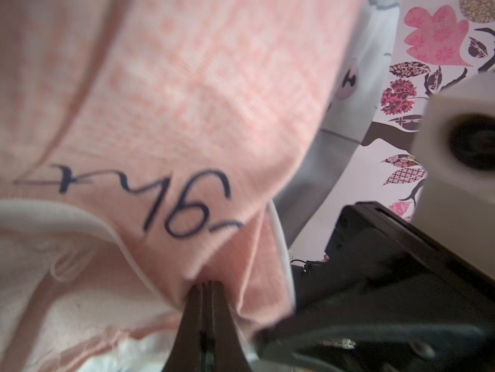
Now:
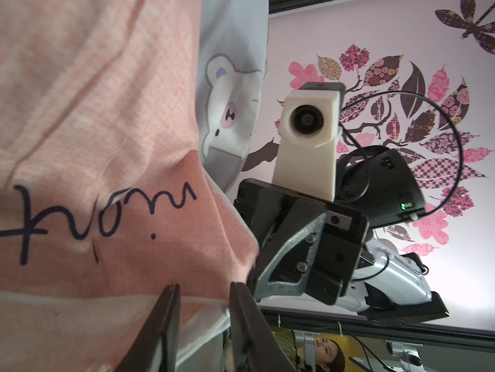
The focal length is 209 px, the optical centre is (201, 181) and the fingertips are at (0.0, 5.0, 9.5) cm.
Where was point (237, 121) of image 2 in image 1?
[359, 88]
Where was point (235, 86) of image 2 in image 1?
[363, 31]
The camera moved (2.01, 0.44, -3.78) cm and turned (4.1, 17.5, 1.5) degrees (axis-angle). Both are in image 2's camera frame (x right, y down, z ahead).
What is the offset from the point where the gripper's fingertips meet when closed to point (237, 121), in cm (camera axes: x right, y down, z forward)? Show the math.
Same point in image 1: (359, 88)
Lens distortion: small
With the camera's turn undone = (359, 88) rotated by (-4.1, -17.5, -1.5) degrees = (271, 115)
Parallax in x = 271 - 237 = 34 px
Pixels from centre = 271 - 201 = 70 px
Depth = (focal length × move right - pixels from centre × move ahead) / parallax = (209 × 2.01 - 70 × (-3.78)) / 34 = (420.09 - (-264.6)) / 34 = 684.69 / 34 = 20.1 cm
Right of the camera ≈ 3.5 cm
Down from the camera ≈ -5.5 cm
From the fingertips = (right, down, depth) - fingertips = (3.5, -5.5, 20.1) - (0.0, 5.0, 9.5) = (3.5, -10.5, 10.6) cm
Between the fingers? no
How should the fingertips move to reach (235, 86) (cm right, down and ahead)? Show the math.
Same point in image 1: (363, 31)
Lens distortion: small
With the camera's turn undone = (363, 31) rotated by (-4.1, -17.5, -1.5) degrees = (271, 70)
Parallax in x = 271 - 235 = 36 px
Pixels from centre = 271 - 201 = 70 px
Depth = (focal length × move right - pixels from centre × move ahead) / parallax = (209 × 2.01 - 70 × (-3.78)) / 36 = (420.09 - (-264.6)) / 36 = 684.69 / 36 = 19.0 cm
Right of the camera ≈ 3.1 cm
Down from the camera ≈ -8.2 cm
From the fingertips = (right, down, depth) - fingertips = (3.1, -8.2, 19.0) - (0.0, 5.0, 9.5) = (3.1, -13.2, 9.5) cm
Between the fingers? no
